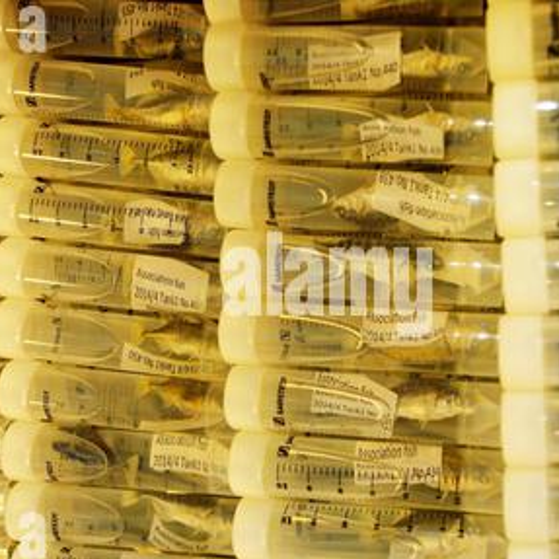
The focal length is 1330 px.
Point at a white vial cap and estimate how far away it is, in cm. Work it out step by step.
Position in the image: (519, 199)
Endpoints: (517, 160), (519, 236)
Apparent size = sqrt((519 - 517)^2 + (236 - 160)^2) = 76 px
True size: about 3.2 cm
Depth = focal length * true size / apparent size = 1330 * 3.2 / 76 = 56.0 cm
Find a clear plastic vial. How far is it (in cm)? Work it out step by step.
Position in the image: (351, 129)
Endpoints: (211, 123), (489, 135)
Apparent size = sqrt((489 - 211)^2 + (135 - 123)^2) = 278 px
True size: about 12.1 cm
Depth = focal length * true size / apparent size = 1330 * 12.1 / 278 = 57.9 cm
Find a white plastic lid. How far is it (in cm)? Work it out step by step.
Position in the image: (517, 119)
Endpoints: (515, 82), (517, 156)
Apparent size = sqrt((517 - 515)^2 + (156 - 82)^2) = 74 px
True size: about 3.1 cm
Depth = focal length * true size / apparent size = 1330 * 3.1 / 74 = 55.7 cm
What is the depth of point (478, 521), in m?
0.583
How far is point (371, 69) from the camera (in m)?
0.574
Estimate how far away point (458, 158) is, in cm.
57.6
